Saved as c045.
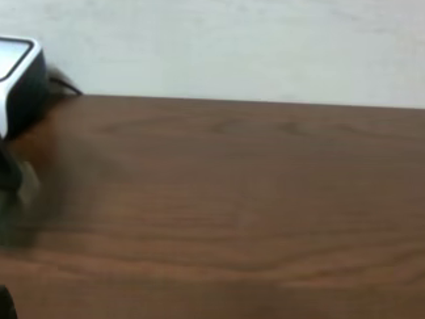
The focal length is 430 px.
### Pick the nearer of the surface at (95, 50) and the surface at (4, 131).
surface at (4, 131)

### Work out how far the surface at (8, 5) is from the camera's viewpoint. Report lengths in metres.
0.560

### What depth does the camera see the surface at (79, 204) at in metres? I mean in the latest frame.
0.399

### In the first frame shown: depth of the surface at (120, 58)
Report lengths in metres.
0.593

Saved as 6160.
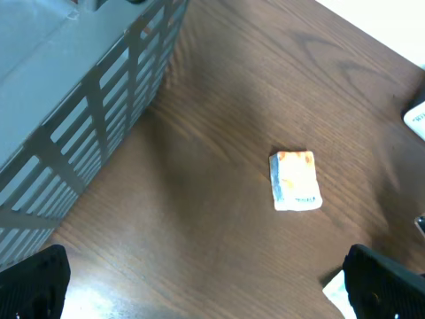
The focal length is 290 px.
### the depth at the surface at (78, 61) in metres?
0.124

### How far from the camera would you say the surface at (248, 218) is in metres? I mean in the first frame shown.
0.388

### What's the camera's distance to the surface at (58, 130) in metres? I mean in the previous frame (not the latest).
0.523

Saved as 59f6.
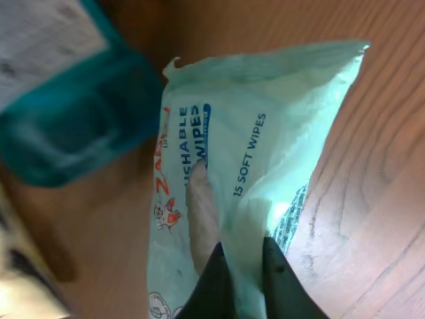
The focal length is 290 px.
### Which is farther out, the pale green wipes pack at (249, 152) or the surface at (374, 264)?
surface at (374, 264)

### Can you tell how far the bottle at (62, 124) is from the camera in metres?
0.124

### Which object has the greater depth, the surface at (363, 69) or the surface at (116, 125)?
surface at (363, 69)

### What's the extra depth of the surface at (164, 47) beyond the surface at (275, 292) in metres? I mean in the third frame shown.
0.088

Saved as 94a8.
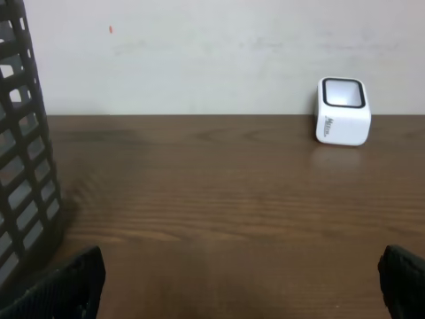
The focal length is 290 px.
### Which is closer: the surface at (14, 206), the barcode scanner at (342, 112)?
surface at (14, 206)

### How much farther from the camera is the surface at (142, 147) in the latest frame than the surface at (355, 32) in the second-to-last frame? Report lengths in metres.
0.354

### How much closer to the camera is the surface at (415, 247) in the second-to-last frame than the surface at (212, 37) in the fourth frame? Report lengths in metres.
0.340

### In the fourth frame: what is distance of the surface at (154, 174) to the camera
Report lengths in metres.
0.438

